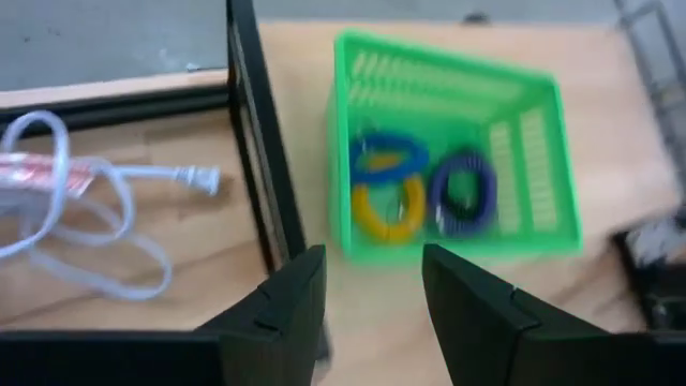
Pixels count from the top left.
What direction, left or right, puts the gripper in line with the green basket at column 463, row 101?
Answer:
right
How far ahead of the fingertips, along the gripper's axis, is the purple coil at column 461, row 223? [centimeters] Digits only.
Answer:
12.5
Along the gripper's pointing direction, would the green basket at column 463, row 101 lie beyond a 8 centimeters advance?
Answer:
yes
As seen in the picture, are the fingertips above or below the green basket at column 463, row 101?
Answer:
below
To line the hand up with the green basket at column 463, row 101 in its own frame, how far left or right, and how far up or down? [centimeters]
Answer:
right by 7.1 and up by 3.5
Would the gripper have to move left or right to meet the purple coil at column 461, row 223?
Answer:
right
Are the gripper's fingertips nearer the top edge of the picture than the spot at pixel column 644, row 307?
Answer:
yes
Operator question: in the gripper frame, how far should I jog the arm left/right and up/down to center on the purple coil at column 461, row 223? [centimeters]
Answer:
right by 7.0 and down by 4.5
